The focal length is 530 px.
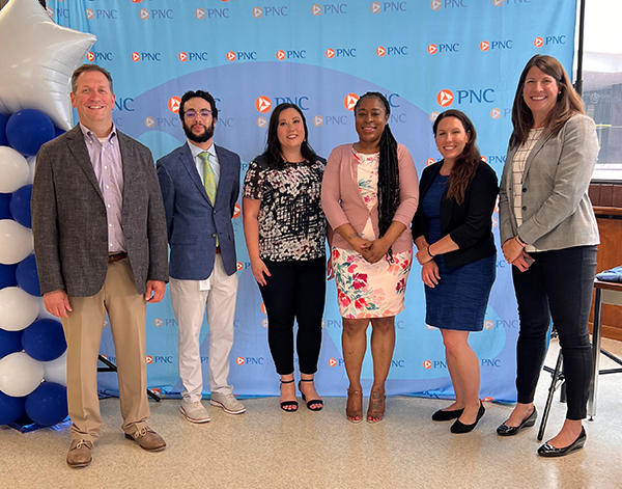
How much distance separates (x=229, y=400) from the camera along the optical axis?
299 cm

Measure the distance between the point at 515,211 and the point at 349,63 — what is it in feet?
4.37

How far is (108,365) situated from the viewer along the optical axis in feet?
9.84

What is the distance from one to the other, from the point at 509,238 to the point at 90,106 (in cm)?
196

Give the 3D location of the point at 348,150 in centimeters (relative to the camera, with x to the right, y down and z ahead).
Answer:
(19, -48, 270)

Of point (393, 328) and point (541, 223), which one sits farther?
point (393, 328)

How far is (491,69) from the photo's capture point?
3029 mm

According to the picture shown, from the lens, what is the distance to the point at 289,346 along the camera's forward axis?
2.95 m

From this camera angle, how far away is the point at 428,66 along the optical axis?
307 centimetres

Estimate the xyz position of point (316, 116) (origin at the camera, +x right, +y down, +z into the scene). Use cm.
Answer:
(3, -76, 316)

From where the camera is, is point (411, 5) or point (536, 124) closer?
point (536, 124)

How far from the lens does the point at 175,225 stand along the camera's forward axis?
109 inches

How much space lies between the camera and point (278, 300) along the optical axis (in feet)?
9.38

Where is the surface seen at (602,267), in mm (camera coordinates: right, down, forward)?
(2282, 178, 4156)

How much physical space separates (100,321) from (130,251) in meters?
0.35

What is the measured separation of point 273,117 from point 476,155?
3.47ft

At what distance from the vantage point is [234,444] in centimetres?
258

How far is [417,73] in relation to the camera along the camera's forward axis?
3.08 meters

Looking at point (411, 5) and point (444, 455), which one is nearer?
point (444, 455)

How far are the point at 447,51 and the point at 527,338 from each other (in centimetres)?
166

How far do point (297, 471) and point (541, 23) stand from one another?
2.66 m
